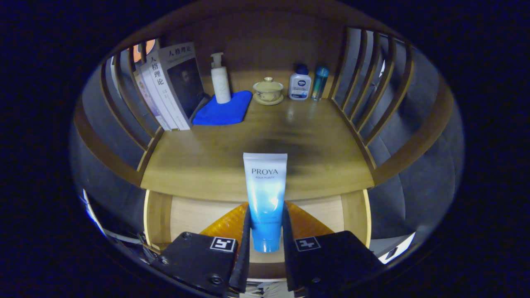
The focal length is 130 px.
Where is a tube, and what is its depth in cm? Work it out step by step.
Pixel: (265, 200)
Edges: (248, 202), (284, 203)
Size in pixels = √((284 − 248)² + (203 − 202)²) = 36 px
Actual size ≈ 3.4 cm
Distance = focal length × actual size / size in pixels = 130 × 3.4 / 36 = 12.3 cm
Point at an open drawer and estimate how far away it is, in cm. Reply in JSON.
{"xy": [198, 213], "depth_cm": 28.1}
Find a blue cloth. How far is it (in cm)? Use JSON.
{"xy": [225, 109], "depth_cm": 31.2}
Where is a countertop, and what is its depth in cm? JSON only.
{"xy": [232, 165], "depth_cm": 23.6}
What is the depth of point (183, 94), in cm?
24.0
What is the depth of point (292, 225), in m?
0.090
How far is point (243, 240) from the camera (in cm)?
7.0
